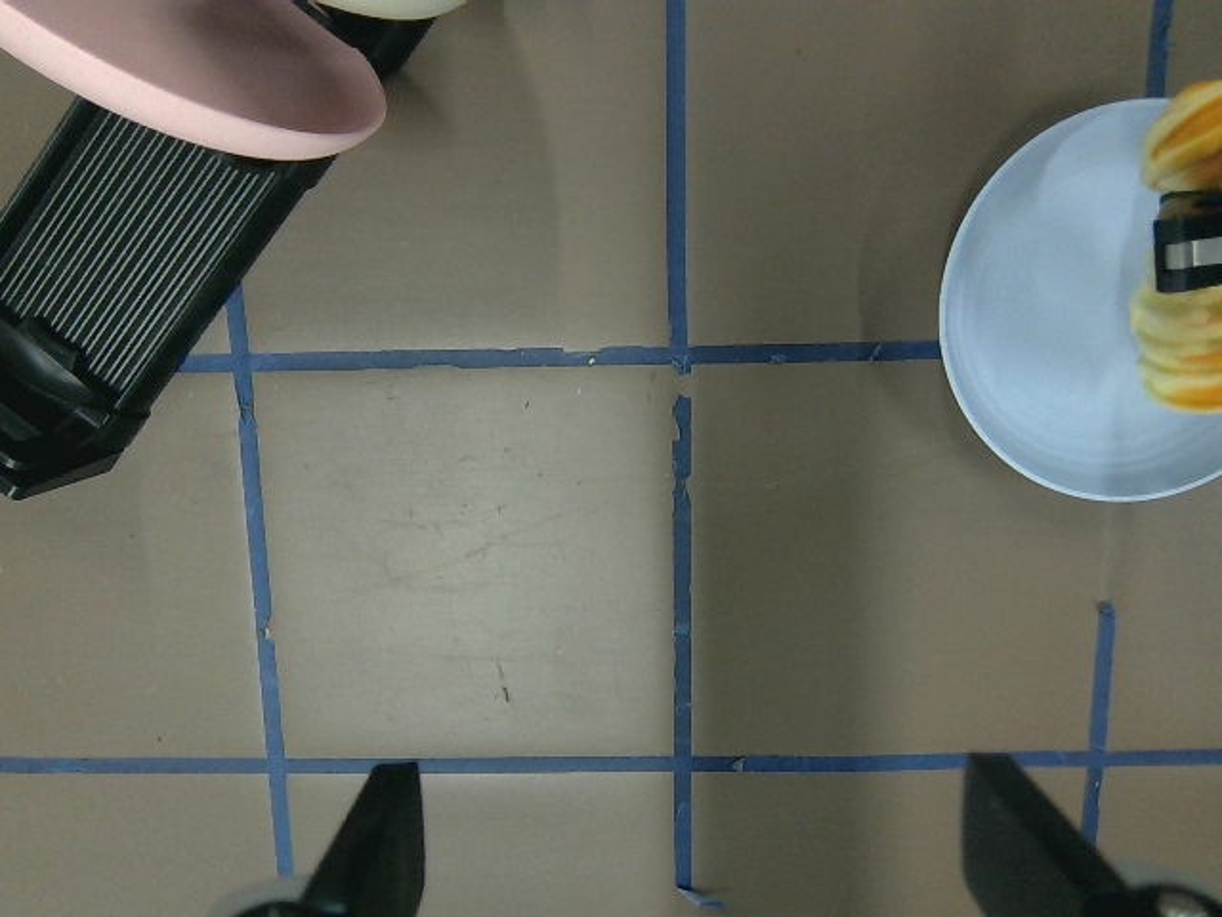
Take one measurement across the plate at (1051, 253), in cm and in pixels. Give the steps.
True span ≈ 19.0 cm
Edges: (1037, 136), (1101, 499)
Span in pixels = √((1101 - 1037)² + (499 - 136)²) = 369 px
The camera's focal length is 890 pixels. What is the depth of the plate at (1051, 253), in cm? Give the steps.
Distance = focal length · true span / span in pixels = 890 · 19.0 / 369 = 45.8 cm
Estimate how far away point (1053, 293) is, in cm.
47.0
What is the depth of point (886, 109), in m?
0.456
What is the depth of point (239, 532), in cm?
51.1
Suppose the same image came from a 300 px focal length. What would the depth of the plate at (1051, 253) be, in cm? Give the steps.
Distance = focal length · true span / span in pixels = 300 · 19.0 / 369 = 15.4 cm
